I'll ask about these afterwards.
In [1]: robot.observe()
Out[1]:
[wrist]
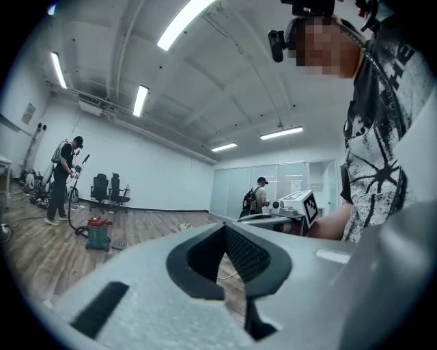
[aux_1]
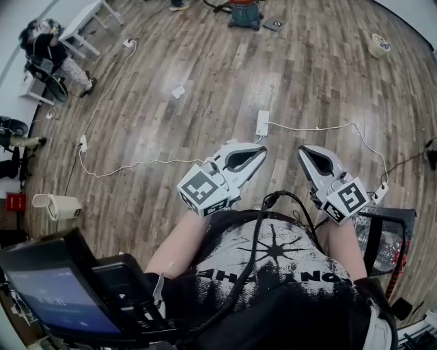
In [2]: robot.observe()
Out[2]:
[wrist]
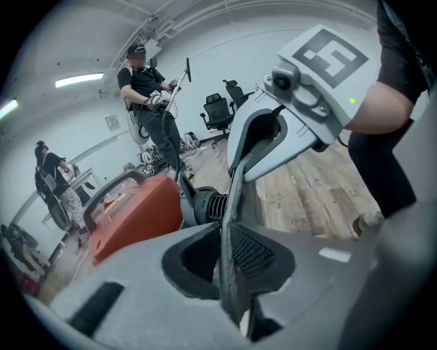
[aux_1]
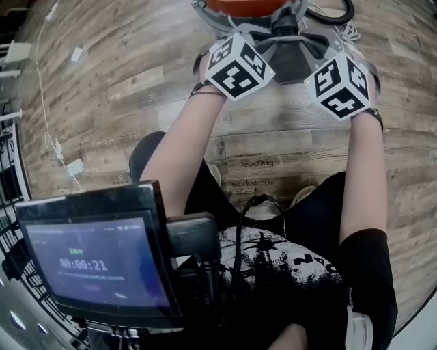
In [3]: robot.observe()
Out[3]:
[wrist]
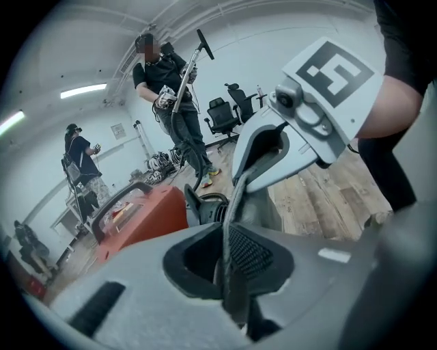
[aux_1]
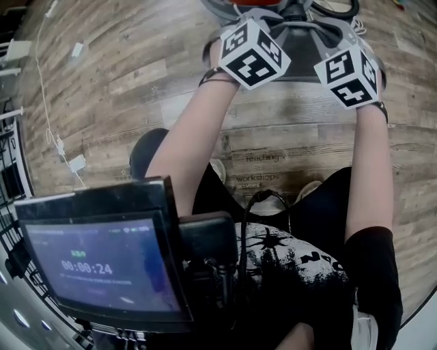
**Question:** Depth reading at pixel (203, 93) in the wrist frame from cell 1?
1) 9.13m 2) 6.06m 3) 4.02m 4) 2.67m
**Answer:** 4)

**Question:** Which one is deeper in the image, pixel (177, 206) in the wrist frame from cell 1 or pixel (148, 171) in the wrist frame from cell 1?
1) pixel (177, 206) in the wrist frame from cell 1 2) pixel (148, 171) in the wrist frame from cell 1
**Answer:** 1)

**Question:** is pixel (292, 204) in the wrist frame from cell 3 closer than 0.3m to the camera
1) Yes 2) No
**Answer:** 2)

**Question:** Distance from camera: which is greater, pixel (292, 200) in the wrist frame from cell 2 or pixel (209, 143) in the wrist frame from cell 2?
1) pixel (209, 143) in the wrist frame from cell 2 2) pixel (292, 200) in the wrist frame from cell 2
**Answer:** 1)

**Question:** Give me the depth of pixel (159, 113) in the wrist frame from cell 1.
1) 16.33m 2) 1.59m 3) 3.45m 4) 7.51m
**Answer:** 3)

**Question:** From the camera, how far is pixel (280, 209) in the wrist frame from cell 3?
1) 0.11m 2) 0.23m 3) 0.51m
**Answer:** 3)

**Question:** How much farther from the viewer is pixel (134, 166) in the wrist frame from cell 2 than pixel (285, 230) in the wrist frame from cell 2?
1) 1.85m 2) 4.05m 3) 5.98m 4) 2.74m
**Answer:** 4)

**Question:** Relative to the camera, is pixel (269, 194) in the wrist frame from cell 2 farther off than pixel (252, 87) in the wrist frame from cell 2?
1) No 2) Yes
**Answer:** 1)

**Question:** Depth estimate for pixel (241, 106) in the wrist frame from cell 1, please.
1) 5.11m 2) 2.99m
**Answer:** 2)

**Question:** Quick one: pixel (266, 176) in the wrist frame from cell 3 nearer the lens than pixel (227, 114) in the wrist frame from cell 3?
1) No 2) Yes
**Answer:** 2)

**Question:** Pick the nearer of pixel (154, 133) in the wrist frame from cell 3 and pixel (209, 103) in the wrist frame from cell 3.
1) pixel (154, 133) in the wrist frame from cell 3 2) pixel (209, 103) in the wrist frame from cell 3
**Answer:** 2)

